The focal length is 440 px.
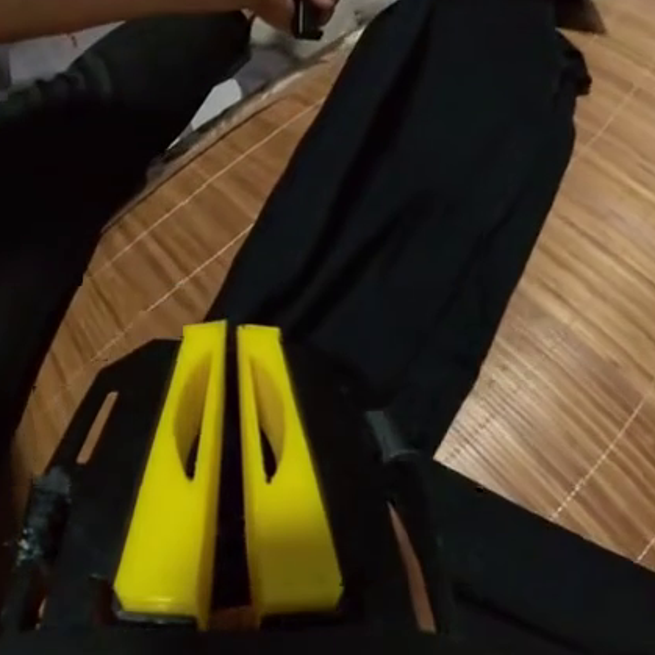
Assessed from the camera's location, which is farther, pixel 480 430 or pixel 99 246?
pixel 99 246

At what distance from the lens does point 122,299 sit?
0.36m

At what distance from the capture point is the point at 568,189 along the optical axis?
347 millimetres

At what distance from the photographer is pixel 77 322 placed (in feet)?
1.18

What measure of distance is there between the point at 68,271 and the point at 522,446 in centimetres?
40.6

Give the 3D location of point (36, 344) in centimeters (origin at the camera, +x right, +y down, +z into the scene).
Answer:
(-26.3, 1.4, 33.8)

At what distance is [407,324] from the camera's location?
0.30 m

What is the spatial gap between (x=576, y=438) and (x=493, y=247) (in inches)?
5.80

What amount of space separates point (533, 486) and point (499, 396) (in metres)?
0.06

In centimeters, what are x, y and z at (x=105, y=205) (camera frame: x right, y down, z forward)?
(-21.8, -12.6, 39.1)

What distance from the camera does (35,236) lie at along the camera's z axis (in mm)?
329

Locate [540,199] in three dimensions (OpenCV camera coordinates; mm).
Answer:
(178, -104, 338)

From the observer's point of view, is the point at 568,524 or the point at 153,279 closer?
the point at 568,524

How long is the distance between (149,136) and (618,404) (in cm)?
49.4

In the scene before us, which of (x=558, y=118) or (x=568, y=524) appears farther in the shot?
(x=558, y=118)

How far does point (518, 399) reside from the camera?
28.5 centimetres

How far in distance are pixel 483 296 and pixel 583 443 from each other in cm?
12.2

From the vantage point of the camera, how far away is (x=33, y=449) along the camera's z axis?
1.019ft

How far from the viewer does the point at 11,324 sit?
317 millimetres

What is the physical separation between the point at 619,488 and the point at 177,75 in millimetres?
582

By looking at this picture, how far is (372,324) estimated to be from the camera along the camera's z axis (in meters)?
0.30
